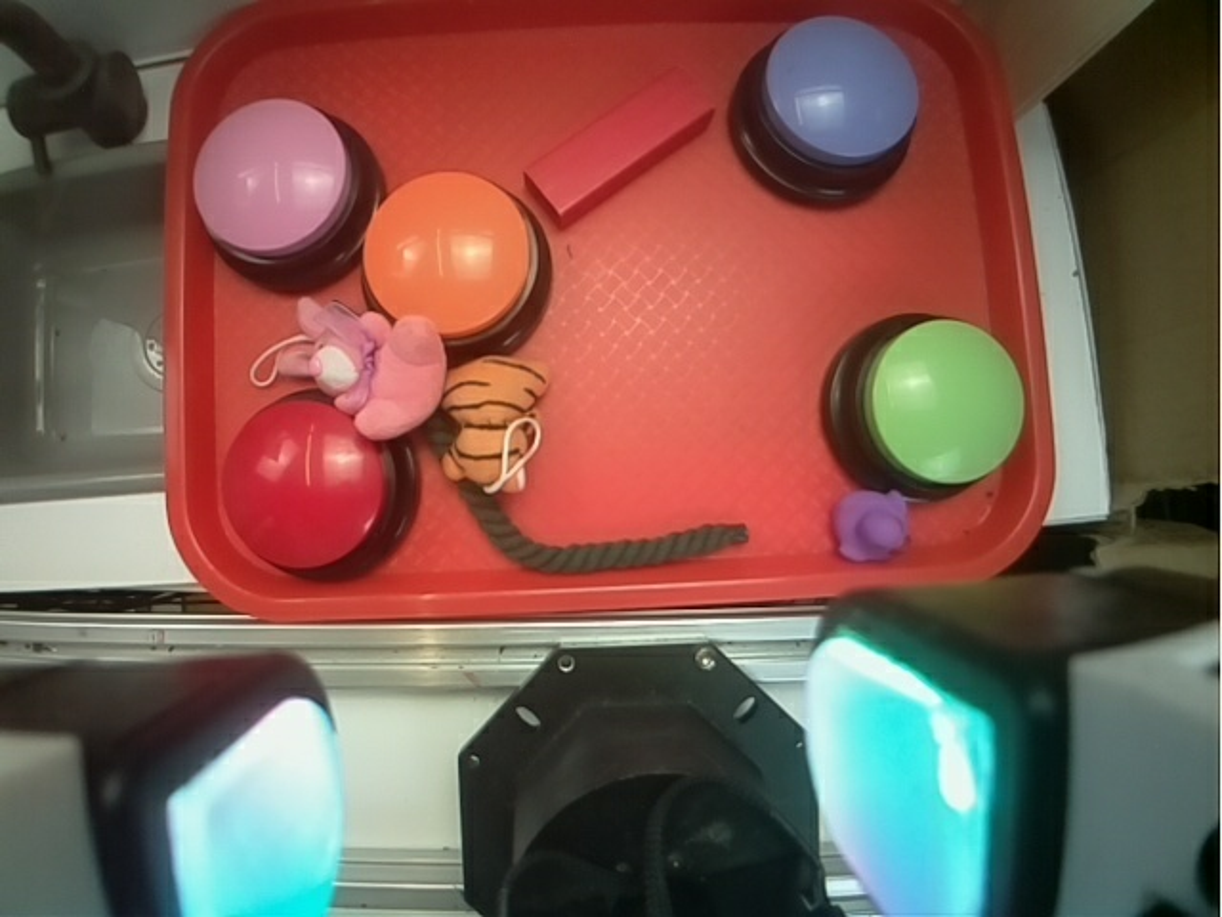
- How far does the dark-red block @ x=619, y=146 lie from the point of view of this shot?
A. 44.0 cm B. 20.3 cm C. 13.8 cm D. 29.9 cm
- D
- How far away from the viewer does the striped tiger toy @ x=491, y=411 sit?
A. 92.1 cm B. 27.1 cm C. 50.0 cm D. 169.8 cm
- B
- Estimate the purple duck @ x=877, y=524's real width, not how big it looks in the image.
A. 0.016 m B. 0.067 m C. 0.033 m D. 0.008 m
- C
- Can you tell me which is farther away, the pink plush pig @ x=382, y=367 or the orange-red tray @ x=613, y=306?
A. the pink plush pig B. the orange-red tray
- B
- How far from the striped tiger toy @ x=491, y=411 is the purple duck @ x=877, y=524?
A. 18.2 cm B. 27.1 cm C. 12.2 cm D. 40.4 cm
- A
